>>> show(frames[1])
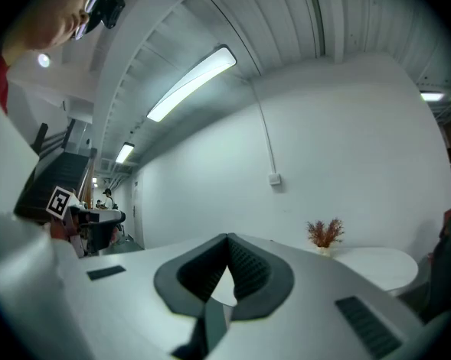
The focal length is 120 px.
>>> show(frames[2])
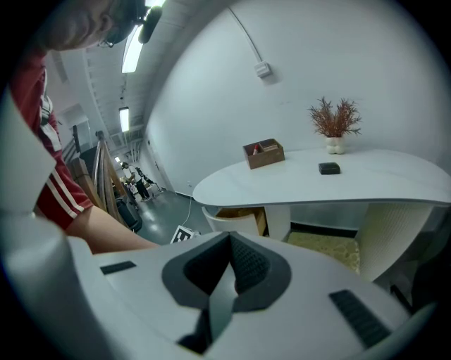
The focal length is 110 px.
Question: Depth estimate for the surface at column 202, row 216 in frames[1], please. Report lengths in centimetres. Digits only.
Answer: 136

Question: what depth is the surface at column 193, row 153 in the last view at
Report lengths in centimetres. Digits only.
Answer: 147

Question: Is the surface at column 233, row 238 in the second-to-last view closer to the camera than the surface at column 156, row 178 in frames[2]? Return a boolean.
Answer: true

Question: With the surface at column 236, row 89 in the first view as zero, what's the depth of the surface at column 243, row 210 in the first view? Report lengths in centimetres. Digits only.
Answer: -26

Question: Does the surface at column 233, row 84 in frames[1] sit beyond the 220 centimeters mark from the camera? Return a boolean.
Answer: false

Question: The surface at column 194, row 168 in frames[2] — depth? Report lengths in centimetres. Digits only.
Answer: 162

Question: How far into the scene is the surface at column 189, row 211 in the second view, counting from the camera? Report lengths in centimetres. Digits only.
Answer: 194

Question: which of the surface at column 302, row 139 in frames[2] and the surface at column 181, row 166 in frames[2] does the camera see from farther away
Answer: surface at column 181, row 166 in frames[2]

